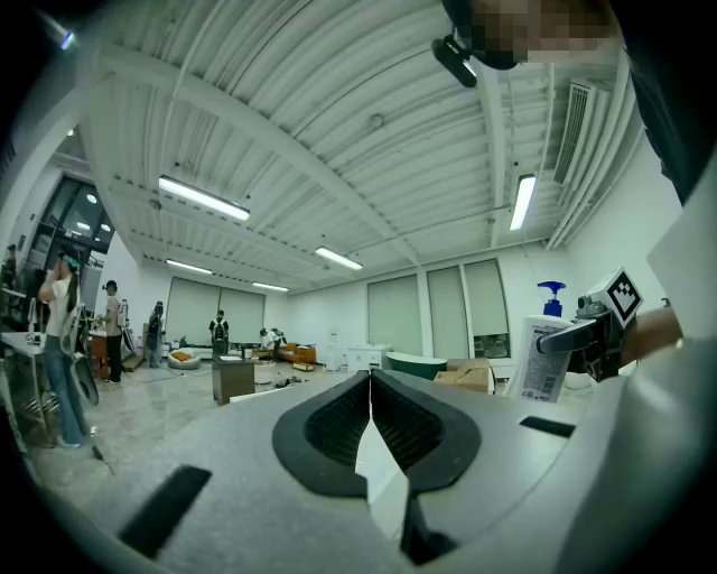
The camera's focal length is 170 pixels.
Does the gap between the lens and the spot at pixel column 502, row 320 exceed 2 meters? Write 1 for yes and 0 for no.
1
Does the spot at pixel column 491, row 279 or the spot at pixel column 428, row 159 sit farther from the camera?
the spot at pixel column 491, row 279
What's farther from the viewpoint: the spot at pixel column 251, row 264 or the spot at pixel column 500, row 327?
the spot at pixel column 251, row 264
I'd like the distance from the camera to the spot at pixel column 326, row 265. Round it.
4.0 meters
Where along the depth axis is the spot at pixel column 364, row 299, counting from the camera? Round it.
4.8 meters
